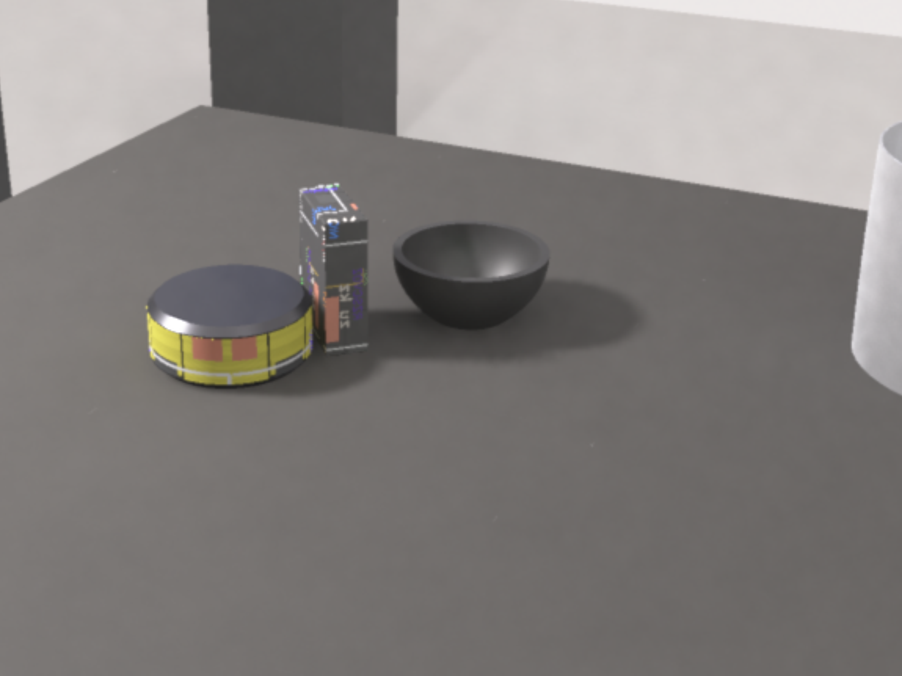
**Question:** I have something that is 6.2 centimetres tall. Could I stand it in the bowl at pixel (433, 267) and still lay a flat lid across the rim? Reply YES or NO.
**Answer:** NO.

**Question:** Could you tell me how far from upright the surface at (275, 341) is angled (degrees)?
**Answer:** 0°.

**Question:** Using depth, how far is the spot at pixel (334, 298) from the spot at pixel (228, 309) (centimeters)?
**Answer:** 5.6 centimetres.

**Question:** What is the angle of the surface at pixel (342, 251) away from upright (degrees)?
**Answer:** 0°.

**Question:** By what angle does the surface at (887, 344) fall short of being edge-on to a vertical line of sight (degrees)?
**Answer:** 2°.

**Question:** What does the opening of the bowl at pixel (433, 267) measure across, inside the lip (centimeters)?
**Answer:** 7.7 centimetres.

